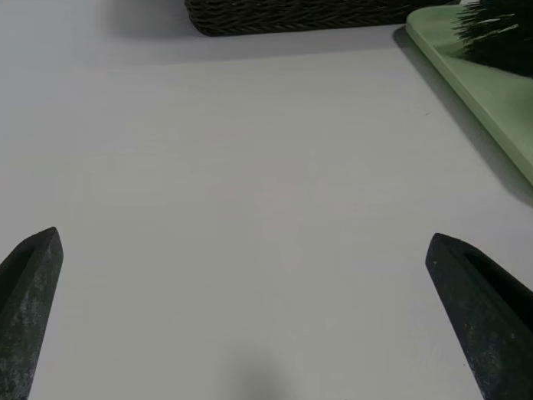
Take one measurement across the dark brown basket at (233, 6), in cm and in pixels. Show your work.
Physical size ≈ 19.7 cm
Edges: (187, 8), (416, 8)
Apparent size = 416 − 187 = 229 px
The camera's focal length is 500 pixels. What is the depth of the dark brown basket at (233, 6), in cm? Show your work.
Distance = focal length × physical size / apparent size = 500 × 19.7 / 229 = 43.0 cm
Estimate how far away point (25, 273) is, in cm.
10.1
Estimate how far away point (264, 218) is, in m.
0.26
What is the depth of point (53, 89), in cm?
38.2
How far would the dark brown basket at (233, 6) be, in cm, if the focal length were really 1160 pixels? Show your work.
Distance = focal length × physical size / apparent size = 1160 × 19.7 / 229 = 99.8 cm
